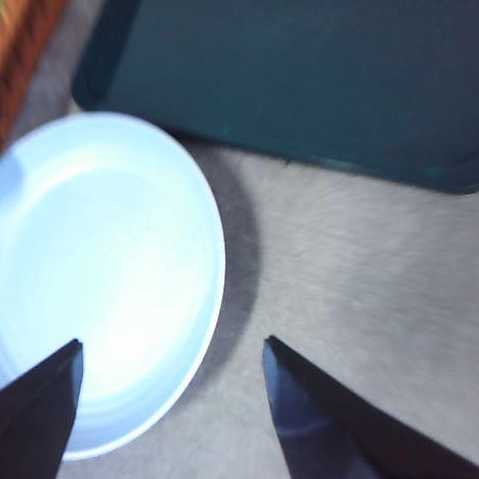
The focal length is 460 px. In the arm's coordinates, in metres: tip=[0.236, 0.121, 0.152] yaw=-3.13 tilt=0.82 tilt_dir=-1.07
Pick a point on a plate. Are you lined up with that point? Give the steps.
Plate: pixel (83, 274)
Where the gripper would land if lowered vertically: (285, 375)
Gap right in the picture: about -0.122 m
Gap up in the picture: about 0.063 m
Picture right, in the arm's axes = (cos(yaw), sin(yaw)) = (cos(-3.13), sin(-3.13)) = (-1.000, -0.012)
Picture up, in the arm's axes = (-sin(yaw), cos(yaw)) = (0.012, -1.000)
Move = gap right * picture right + gap up * picture up = -0.122 * (-1.000, -0.012) + 0.063 * (0.012, -1.000) = (0.123, -0.062) m
Goal = tip + move = (0.236, 0.121) + (0.123, -0.062) = (0.359, 0.059) m
Distance to move = sqrt(0.123^2 + (-0.062)^2) = 0.138 m
Lined up (within 0.02 m)? 0.138 >= 0.02, so no
